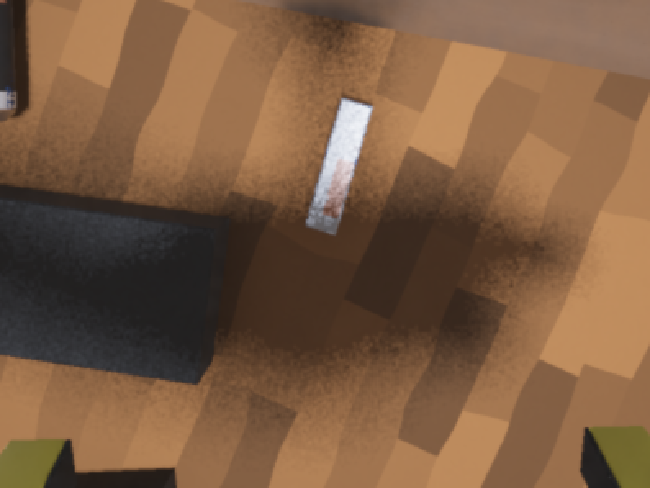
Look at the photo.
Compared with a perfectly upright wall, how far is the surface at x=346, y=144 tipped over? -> 90 deg
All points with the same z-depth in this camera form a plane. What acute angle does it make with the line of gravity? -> 79 deg
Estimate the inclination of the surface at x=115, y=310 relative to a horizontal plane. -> 0 deg
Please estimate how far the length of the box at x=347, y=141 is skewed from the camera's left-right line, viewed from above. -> 74 deg
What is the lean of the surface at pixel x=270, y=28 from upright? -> 90 deg
